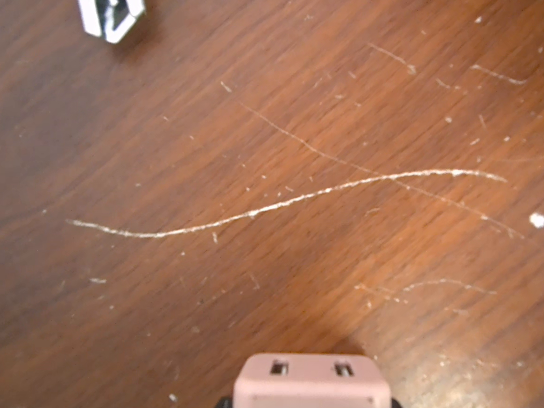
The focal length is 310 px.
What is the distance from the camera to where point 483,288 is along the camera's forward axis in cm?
9.3

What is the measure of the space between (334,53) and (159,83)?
0.191 feet

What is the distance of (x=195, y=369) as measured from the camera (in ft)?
0.327

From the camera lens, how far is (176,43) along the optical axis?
110 mm

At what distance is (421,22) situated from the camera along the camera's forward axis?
0.103 m

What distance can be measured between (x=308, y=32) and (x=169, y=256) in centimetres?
8.2

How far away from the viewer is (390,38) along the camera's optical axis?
104 millimetres

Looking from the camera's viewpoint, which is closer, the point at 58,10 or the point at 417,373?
the point at 417,373

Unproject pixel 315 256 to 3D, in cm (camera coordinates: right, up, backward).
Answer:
(1.4, -1.6, -10.0)

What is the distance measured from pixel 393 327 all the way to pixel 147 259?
82 millimetres

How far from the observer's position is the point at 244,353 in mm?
99

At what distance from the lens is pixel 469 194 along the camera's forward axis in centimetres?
9.7

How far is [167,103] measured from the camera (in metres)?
0.109

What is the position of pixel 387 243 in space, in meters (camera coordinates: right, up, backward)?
(0.038, -0.012, -0.098)

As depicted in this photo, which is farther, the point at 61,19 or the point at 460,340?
the point at 61,19

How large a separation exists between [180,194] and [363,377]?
75 millimetres

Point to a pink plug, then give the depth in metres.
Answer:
[311,396], 0.070 metres
